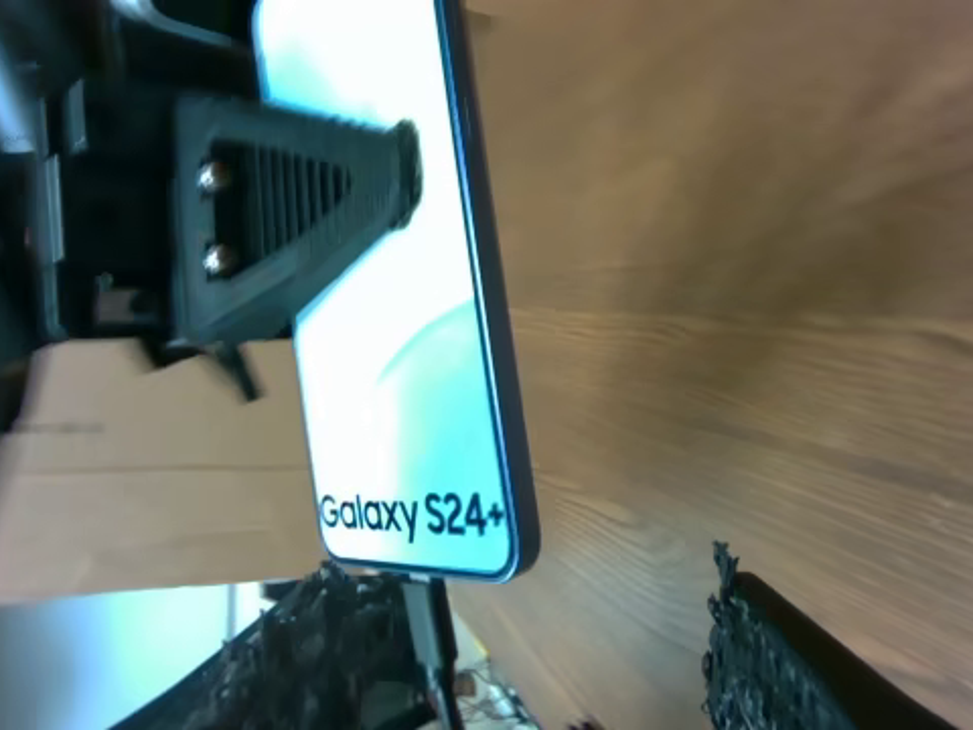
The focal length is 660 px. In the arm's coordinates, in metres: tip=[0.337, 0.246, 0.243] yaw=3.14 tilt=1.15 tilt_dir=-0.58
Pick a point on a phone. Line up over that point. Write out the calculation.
Phone: pixel (404, 351)
Going straight down, the gripper lands: right of the image
Gap right in the image ~ -0.059 m
Gap up in the image ~ 0.042 m
Image right, in the arm's axes = (cos(yaw), sin(yaw)) = (cos(3.14), sin(3.14)) = (-1.000, 0.002)
Image up, in the arm's axes = (-sin(yaw), cos(yaw)) = (-0.002, -1.000)
Move = gap right * image right + gap up * image up = -0.059 * (-1.000, 0.002) + 0.042 * (-0.002, -1.000) = (0.059, -0.042) m
Target = tip + move = (0.337, 0.246) + (0.059, -0.042) = (0.396, 0.204) m
Length of the move = sqrt(0.059**2 + (-0.042)**2) = 0.072 m
Lined up before moving (within 0.02 m)? 0.072 >= 0.02, so no
